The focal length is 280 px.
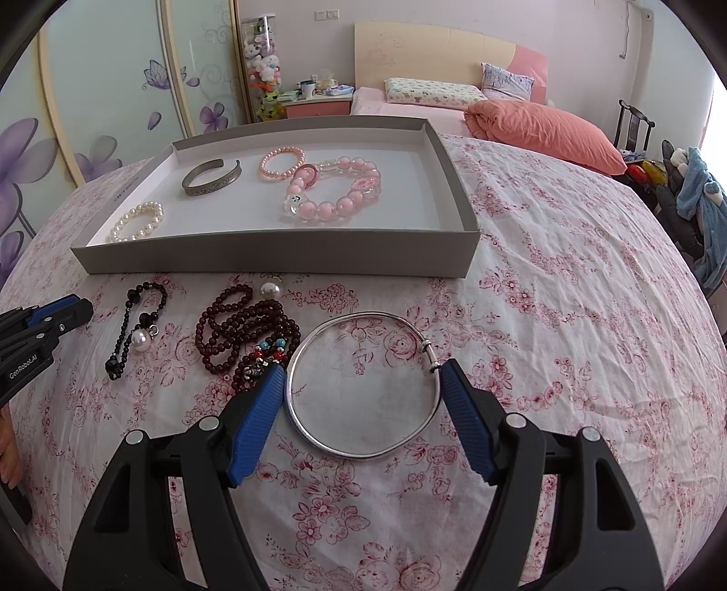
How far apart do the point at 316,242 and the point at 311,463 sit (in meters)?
0.10

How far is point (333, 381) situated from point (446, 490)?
6.9 centimetres

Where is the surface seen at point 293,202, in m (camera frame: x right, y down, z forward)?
(-0.050, -0.067, 0.191)

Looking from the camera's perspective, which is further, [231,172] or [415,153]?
[415,153]

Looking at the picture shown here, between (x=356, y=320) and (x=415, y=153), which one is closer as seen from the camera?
(x=356, y=320)

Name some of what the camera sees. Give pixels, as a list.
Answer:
- silver bangle [364,384]

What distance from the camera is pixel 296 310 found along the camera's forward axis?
0.14 metres

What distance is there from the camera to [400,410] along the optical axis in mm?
112

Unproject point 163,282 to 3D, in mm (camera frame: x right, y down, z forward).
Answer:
(-139, -9, 159)

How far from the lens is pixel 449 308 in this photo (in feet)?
0.47

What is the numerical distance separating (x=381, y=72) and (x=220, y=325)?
2115 mm

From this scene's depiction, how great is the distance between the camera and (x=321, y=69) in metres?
1.56

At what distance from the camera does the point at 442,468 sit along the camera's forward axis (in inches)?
3.74

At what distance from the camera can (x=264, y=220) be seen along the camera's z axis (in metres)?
0.19

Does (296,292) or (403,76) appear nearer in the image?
(296,292)

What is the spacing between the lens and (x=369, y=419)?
110mm

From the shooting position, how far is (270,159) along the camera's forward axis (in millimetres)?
259

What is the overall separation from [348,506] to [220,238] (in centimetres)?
14.2
